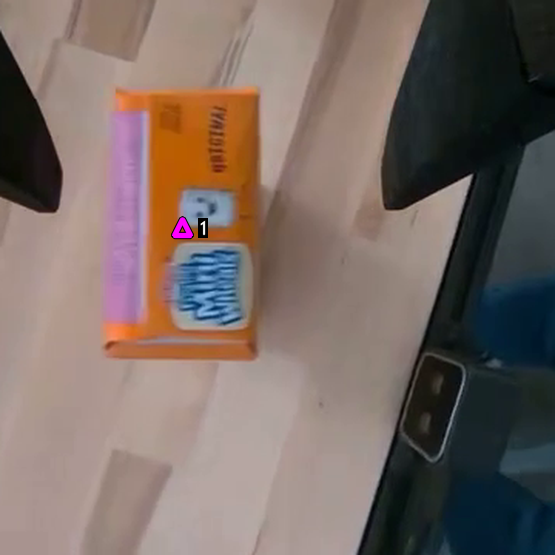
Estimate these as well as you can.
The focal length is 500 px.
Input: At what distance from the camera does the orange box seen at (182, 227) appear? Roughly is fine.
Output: Approximately 13 cm.
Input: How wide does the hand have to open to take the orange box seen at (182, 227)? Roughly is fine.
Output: That'd be about 4 cm.
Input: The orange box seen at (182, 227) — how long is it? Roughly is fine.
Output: It's 7 cm long.
